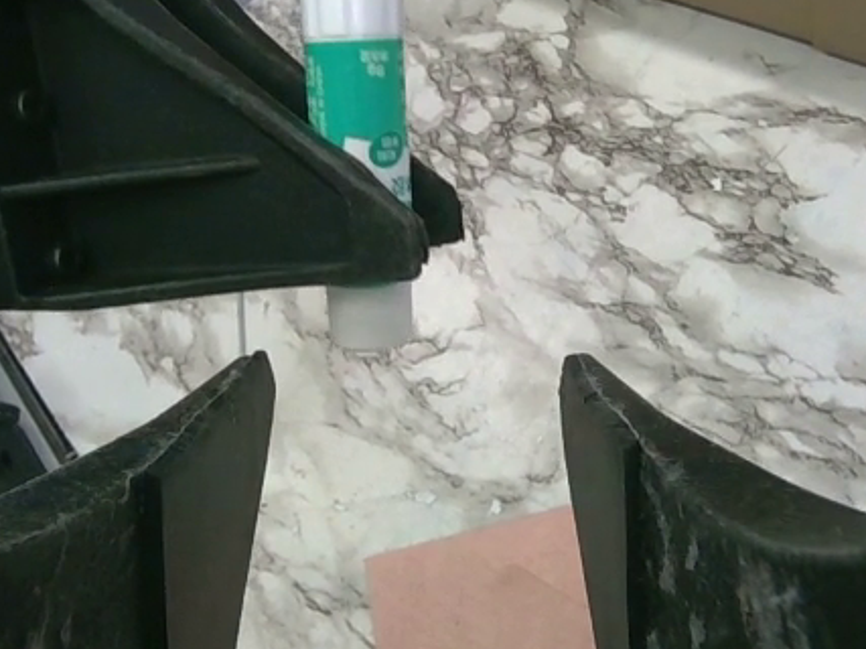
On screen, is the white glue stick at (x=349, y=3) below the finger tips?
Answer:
No.
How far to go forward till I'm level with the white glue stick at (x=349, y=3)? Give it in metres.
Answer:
Approx. 0.047 m.
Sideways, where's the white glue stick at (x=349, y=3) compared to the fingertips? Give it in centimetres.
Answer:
It comes to 1.1 cm to the left.
